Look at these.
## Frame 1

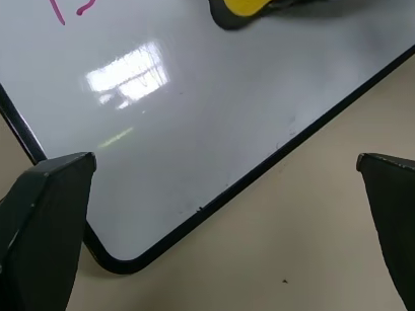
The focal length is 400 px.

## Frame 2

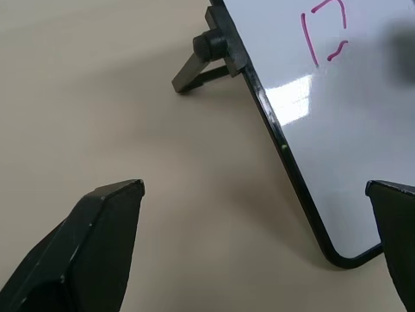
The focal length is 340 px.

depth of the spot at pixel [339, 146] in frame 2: 148 mm.
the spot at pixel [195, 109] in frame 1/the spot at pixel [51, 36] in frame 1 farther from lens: The spot at pixel [195, 109] in frame 1.
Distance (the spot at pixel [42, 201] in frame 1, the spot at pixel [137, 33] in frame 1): 103 mm.
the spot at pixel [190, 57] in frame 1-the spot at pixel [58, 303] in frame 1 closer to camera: The spot at pixel [58, 303] in frame 1.
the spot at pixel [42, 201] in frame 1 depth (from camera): 69 mm.
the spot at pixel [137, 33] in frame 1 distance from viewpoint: 155 mm.
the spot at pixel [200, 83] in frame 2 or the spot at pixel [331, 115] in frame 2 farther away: The spot at pixel [200, 83] in frame 2.
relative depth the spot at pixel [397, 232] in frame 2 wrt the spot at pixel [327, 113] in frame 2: -66 mm.
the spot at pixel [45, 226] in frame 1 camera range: 70 mm.
